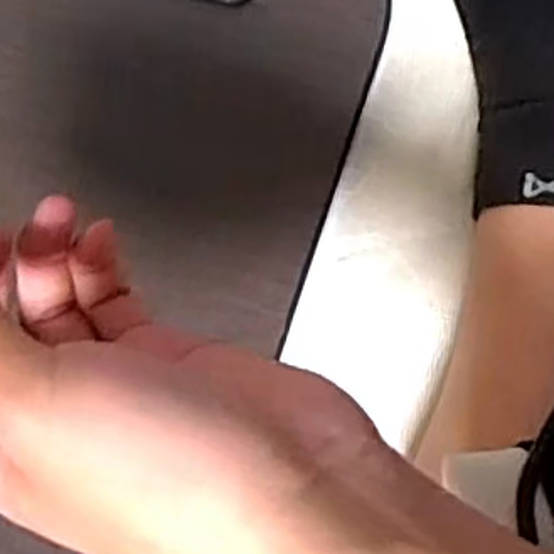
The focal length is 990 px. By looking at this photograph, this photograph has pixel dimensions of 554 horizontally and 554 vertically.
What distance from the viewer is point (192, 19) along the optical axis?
0.389 meters

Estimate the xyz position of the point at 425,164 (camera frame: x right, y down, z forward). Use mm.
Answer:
(59, -45, 393)

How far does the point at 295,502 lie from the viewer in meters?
0.217

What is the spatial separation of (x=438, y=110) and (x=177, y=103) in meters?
0.105

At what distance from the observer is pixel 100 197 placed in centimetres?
37.5

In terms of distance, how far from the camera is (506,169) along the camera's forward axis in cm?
36.2

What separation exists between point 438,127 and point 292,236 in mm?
76

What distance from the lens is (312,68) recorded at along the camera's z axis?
1.273 ft

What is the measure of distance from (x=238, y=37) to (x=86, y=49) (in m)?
0.060

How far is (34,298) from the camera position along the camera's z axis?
11.37 inches

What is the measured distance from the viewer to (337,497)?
221 mm

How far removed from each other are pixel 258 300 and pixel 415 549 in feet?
0.525

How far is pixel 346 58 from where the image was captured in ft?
1.275

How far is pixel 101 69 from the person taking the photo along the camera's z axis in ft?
1.264

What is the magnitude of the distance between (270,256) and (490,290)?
3.24 inches

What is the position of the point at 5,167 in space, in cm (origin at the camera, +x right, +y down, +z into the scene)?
(-10.4, -4.2, 37.9)

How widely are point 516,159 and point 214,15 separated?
13.1cm

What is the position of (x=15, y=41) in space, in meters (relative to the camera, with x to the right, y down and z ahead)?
(-0.104, -0.094, 0.388)
